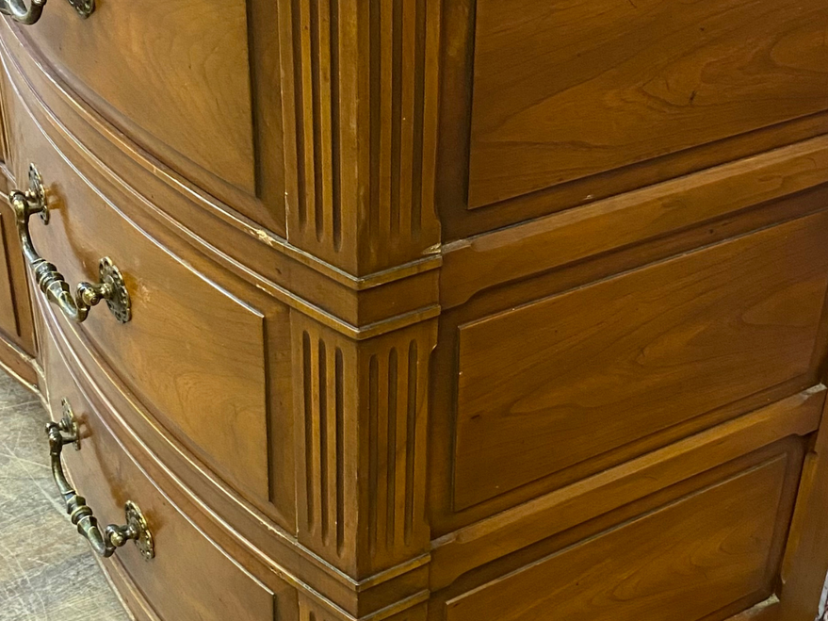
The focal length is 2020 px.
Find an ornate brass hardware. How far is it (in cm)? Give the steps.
Pixel: (56, 278)
Edges: (10, 193), (121, 324)
Apparent size = √((121 − 10)² + (324 − 193)²) = 172 px
Physical size ≈ 13.5 cm
Distance = focal length × physical size ÷ apparent size = 2020 × 13.5 ÷ 172 = 158.5 cm
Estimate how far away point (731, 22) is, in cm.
137.5
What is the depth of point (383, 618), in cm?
143.3
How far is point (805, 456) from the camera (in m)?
1.665
